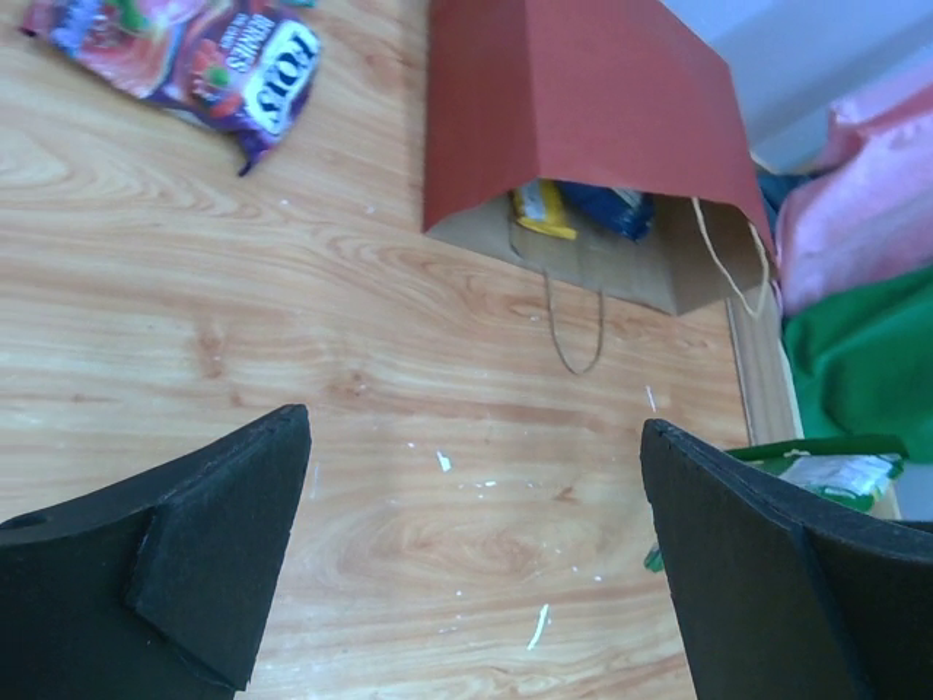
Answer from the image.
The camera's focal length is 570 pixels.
Distance from the claw tips to the green packet is estimated at 336 mm.
Projected onto the approach axis, the distance from the fingertips to the yellow wrapper comes to 349 mm.
For the fingers to line up with the yellow wrapper, the hand should shift 51 mm to the right.
